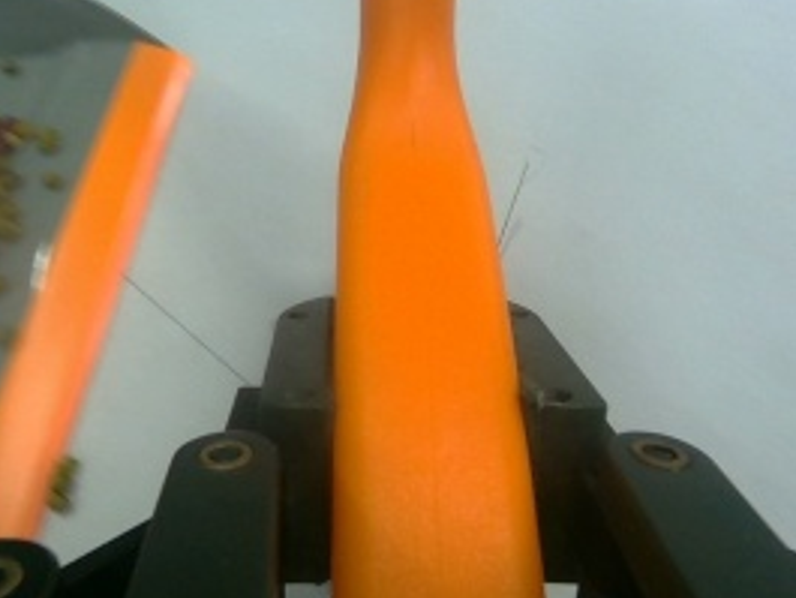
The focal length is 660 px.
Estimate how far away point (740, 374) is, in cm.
15.3
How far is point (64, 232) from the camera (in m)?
0.172
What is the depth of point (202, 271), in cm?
16.6
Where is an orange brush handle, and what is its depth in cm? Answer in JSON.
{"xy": [437, 545], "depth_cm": 6.9}
